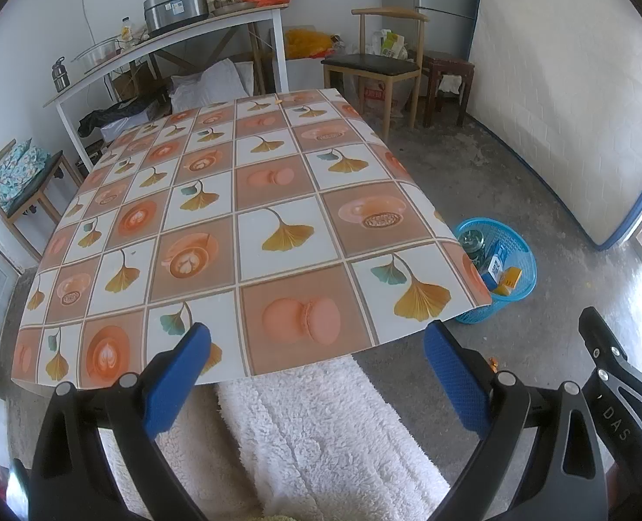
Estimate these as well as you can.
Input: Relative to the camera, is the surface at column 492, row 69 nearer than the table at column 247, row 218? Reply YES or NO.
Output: NO
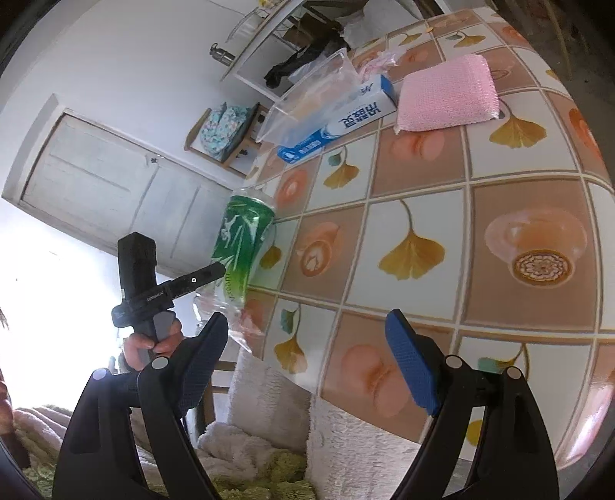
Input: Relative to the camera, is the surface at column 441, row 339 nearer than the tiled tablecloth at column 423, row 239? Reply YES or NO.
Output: YES
